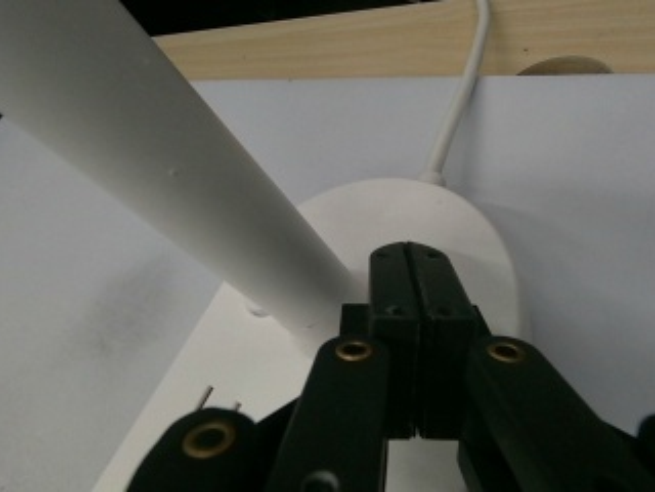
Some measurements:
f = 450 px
Work out which of the point at <244, 349> and the point at <473, 115> is closer to the camera.

point at <244, 349>

what is distance of the post near <152, 167> to the camera
(Unit: cm) Number only.

7

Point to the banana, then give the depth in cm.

Not found.

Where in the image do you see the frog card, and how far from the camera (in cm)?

No frog card in this image.

